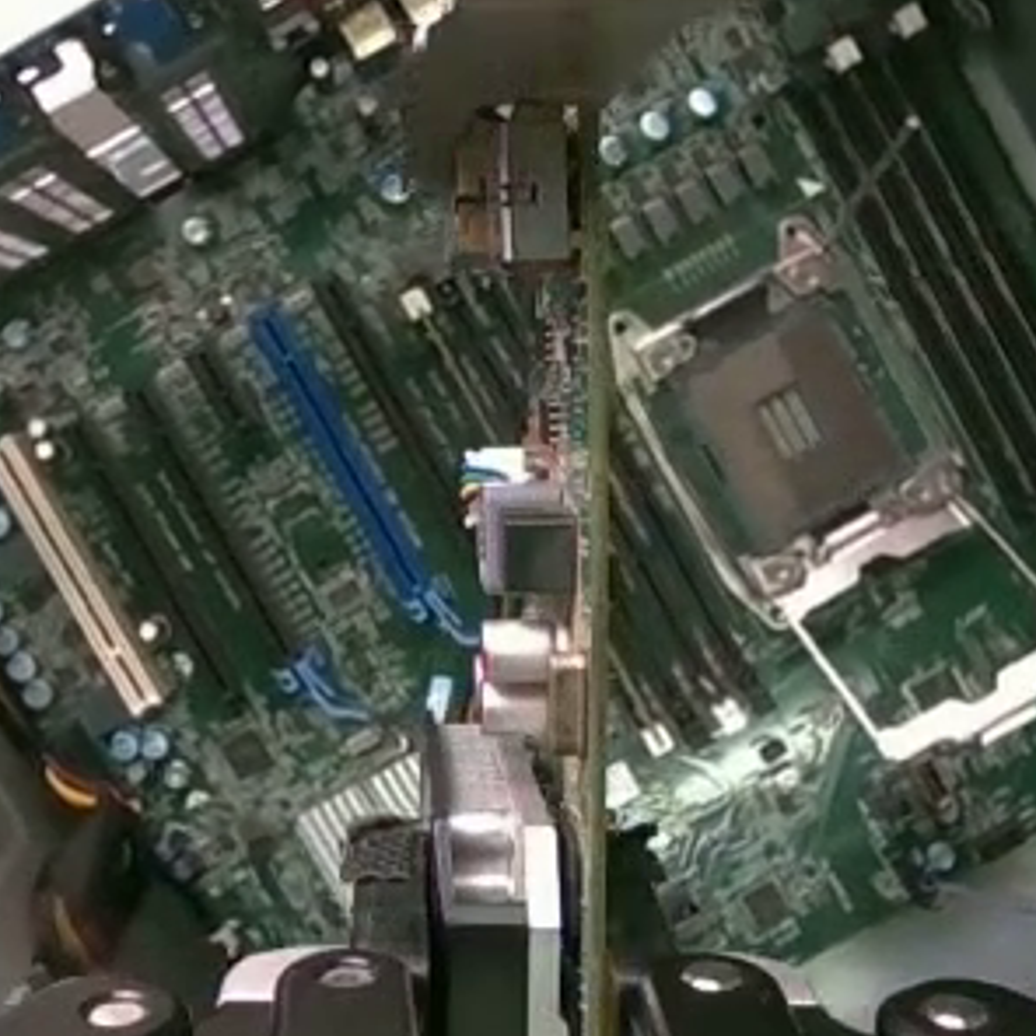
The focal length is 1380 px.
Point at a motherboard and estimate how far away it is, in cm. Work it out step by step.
Location: (201, 453)
Opposite edges: (308, 76), (825, 942)
Size in pixels = √((825 - 308)² + (942 - 76)²) = 1009 px
Actual size ≈ 29.2 cm
Distance from the camera = focal length × actual size / size in pixels = 1380 × 29.2 / 1009 = 39.9 cm
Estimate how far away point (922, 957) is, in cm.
41.0
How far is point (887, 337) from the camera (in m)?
0.395
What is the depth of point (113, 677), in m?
0.381
